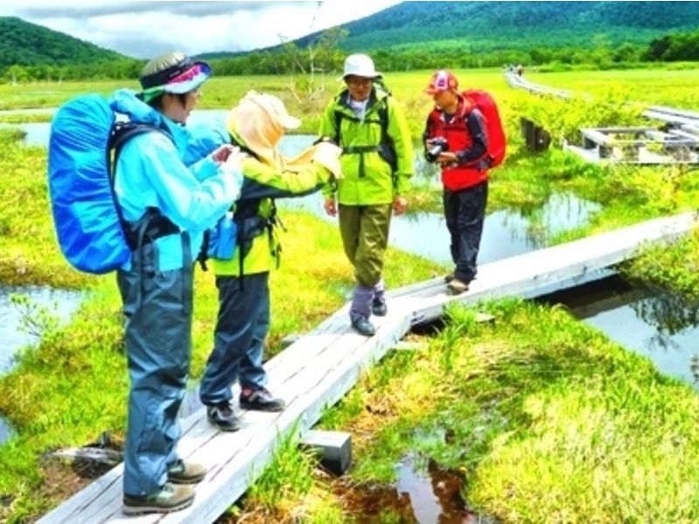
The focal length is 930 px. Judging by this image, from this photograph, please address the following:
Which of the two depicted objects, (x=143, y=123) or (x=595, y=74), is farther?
(x=595, y=74)

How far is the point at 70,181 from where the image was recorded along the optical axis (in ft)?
12.8

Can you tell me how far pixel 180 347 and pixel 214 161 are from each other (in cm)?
91

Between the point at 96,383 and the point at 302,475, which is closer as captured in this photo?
the point at 302,475

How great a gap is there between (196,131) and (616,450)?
10.1ft

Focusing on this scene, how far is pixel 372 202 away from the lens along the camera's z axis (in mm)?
7168

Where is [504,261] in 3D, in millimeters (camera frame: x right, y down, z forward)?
(1723, -5, 10273)

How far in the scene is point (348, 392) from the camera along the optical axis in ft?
22.6

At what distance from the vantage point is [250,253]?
5.28 m

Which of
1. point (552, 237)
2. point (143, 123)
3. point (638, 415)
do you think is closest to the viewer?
point (143, 123)

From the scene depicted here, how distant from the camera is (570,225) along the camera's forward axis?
14287 millimetres

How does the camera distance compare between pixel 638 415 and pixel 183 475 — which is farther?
pixel 638 415

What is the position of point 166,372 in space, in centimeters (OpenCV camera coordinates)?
(-86, 52, 432)

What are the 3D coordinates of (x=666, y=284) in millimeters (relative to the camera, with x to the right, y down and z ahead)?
(3510, 247, 10233)

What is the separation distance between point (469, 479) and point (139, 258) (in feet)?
8.55

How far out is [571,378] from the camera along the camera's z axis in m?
7.09

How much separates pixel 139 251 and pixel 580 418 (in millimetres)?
3239

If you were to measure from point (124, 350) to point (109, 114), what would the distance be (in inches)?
184

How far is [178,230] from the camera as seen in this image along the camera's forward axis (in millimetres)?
4243

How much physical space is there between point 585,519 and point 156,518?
223cm

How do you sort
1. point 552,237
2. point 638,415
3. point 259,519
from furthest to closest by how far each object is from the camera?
1. point 552,237
2. point 638,415
3. point 259,519

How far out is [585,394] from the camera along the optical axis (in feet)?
21.4

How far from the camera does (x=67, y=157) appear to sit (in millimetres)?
3866
